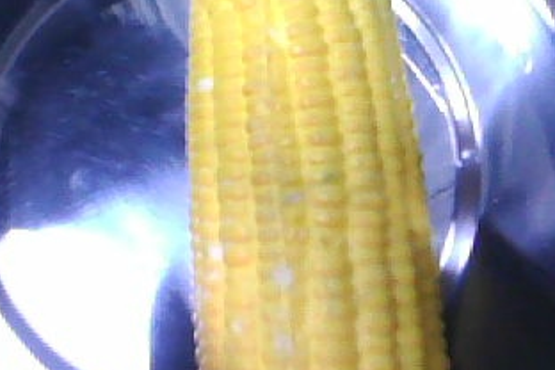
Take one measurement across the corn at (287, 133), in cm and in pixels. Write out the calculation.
Physical span ≈ 3.6 cm
Edge pixels: (189, 139), (413, 127)
Apparent span = sqrt((413 - 189)^2 + (139 - 127)^2) = 224 px
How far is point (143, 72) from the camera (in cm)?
22.3
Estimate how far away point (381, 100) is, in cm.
14.0
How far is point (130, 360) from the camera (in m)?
0.205
